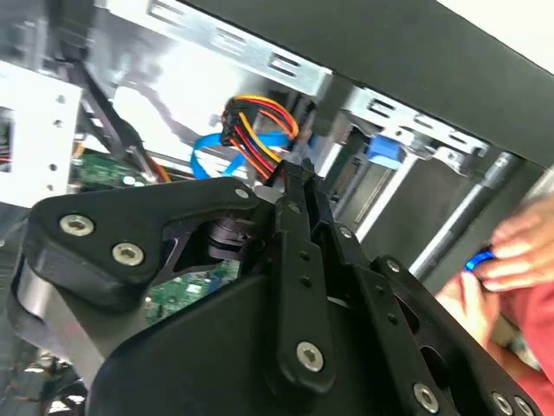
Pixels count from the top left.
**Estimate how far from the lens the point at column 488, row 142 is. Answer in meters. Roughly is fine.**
Roughly 0.16 meters.

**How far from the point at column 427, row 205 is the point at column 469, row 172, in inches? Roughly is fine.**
Roughly 2 inches.

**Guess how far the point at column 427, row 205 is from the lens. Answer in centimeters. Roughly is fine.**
Roughly 23 centimeters.

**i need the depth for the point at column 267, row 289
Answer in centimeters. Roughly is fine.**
Roughly 8 centimeters.

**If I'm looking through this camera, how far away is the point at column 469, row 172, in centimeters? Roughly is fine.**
Roughly 18 centimeters.

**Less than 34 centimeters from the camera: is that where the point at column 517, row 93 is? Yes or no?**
Yes.

